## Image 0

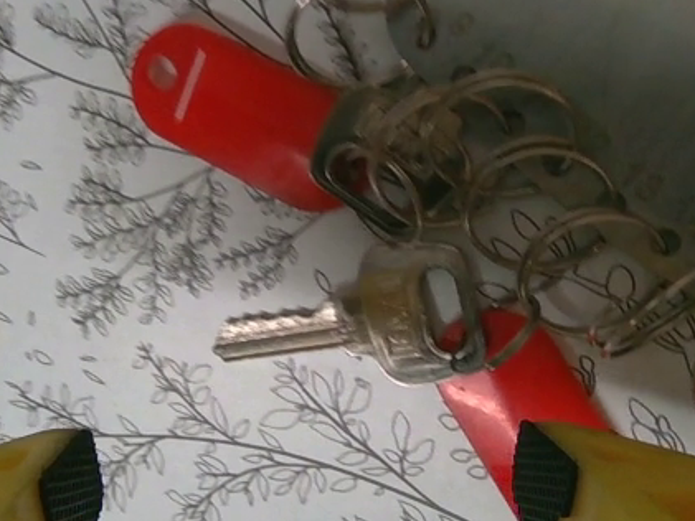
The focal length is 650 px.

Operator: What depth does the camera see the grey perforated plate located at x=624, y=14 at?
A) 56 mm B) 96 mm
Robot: B
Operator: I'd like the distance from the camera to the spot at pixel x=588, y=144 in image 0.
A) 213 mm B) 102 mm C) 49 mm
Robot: B
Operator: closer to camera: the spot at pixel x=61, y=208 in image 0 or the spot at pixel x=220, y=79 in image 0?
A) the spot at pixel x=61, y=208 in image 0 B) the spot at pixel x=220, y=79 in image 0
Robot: B
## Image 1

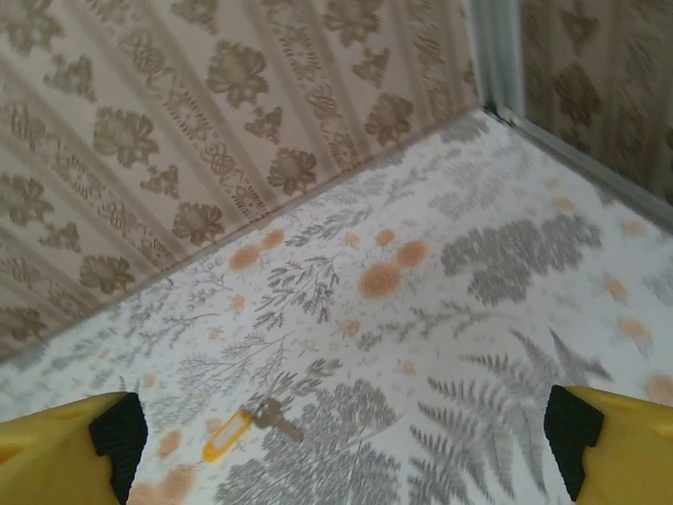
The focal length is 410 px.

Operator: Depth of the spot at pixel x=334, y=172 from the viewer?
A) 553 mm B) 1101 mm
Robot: A
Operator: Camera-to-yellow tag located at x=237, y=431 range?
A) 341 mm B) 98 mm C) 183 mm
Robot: A
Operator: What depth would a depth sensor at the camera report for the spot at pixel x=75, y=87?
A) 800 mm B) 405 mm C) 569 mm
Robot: B
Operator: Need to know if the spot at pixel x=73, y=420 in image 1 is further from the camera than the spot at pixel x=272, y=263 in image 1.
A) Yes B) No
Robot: B
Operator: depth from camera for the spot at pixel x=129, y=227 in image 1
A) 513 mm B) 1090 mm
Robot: A
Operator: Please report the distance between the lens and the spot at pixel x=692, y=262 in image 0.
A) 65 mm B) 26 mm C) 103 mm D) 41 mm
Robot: C
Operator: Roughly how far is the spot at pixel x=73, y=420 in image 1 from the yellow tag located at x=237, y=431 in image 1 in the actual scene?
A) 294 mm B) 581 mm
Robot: A
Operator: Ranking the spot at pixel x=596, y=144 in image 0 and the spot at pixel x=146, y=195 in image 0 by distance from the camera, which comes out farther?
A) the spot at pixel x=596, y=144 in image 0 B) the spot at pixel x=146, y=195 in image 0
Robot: B
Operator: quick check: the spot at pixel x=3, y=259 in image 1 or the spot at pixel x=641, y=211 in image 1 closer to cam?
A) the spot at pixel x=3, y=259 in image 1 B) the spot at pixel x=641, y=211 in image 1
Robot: B
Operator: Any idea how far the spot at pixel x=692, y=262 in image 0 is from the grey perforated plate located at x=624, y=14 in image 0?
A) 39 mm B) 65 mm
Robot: A
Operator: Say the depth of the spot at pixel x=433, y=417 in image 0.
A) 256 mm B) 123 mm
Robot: B
